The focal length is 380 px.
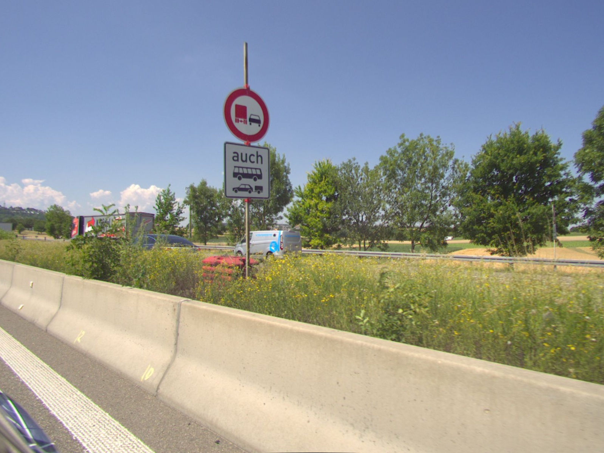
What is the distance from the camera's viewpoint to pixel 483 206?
2213 cm

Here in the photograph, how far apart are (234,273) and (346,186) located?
910 inches

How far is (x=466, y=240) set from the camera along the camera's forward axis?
23585 millimetres

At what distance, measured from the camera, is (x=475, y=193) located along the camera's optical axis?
949 inches

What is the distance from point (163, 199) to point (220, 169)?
4892 centimetres

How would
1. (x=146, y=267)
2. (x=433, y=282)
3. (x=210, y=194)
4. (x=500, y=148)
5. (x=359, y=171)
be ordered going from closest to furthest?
(x=146, y=267)
(x=433, y=282)
(x=500, y=148)
(x=359, y=171)
(x=210, y=194)

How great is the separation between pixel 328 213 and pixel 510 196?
1362 cm

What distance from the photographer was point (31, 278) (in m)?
7.19

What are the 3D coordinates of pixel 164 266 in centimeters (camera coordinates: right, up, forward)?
(-240, -68, 670)

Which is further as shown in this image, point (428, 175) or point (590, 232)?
point (428, 175)

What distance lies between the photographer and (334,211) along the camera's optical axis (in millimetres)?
29820

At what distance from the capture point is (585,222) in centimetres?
2031

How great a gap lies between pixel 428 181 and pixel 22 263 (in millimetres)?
22115

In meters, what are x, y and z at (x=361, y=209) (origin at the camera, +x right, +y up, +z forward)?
(4.56, 1.29, 28.78)

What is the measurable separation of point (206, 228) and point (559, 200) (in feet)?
118

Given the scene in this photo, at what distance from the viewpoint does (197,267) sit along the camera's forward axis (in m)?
6.49

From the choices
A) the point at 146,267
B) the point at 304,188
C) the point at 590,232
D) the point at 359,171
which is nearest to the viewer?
the point at 146,267

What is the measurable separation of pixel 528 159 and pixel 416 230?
7.89 meters

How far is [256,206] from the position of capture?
119ft

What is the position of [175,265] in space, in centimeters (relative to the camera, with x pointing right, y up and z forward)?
(-203, -60, 612)

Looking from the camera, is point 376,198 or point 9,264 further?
point 376,198

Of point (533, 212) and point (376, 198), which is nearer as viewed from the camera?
point (533, 212)

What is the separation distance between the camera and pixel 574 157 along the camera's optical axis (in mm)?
19166
